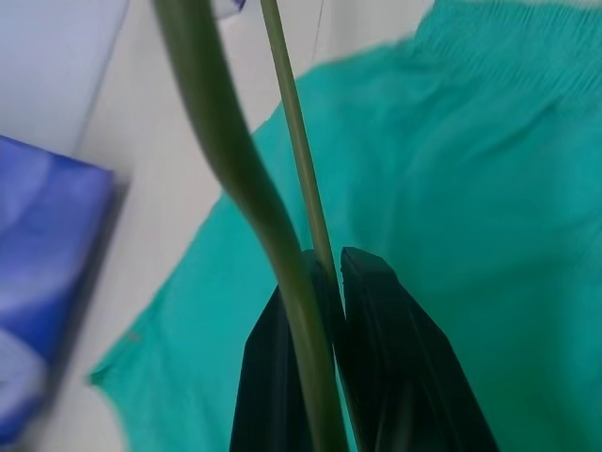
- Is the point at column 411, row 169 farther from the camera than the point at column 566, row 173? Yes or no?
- Yes
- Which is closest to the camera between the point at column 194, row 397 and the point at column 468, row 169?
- Of the point at column 194, row 397 and the point at column 468, row 169, nearest the camera position is the point at column 468, row 169.
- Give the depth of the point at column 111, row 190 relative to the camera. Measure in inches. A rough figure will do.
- The camera depth at the point at column 111, row 190 is 14 inches.
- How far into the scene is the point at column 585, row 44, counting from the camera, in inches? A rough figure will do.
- In this image, the depth of the point at column 585, row 44 is roughly 5 inches.
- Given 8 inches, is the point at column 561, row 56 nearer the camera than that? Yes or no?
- Yes
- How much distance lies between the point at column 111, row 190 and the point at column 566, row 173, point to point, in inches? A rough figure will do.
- The estimated distance from the point at column 566, row 173 to the point at column 111, row 190 is 14 inches.
